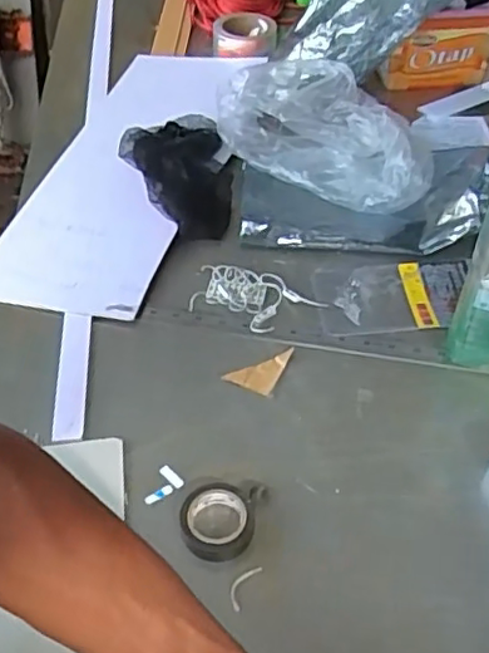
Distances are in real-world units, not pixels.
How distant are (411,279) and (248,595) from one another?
391mm

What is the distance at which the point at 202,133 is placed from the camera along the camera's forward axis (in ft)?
3.064

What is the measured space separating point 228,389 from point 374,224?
29.2cm

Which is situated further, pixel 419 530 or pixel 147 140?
pixel 147 140

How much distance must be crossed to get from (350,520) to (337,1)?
2.427 ft

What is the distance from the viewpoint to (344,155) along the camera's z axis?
0.868 meters

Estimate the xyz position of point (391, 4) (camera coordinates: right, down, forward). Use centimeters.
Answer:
(19.2, -42.1, 91.3)

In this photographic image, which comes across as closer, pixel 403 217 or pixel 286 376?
pixel 286 376

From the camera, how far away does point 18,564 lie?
1.159 feet

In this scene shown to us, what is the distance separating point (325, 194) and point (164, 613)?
1.854ft

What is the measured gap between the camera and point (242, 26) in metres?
1.131

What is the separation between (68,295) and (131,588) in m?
0.444

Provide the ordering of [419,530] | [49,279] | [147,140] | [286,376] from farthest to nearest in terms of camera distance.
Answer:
[147,140], [49,279], [286,376], [419,530]

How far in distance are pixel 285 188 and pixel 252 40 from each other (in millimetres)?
377

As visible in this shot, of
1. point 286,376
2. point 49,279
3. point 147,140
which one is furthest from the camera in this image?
point 147,140

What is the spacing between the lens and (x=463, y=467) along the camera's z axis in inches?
25.48

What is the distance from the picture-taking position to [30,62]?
206.3 centimetres

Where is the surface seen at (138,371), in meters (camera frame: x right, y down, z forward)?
(-0.106, 0.044, 0.712)

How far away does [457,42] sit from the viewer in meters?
1.051

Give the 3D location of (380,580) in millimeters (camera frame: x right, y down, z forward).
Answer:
(109, 203, 577)

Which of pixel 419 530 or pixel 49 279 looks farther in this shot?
pixel 49 279

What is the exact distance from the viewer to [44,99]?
7.003 ft

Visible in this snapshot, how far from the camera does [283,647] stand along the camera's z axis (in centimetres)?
53.1
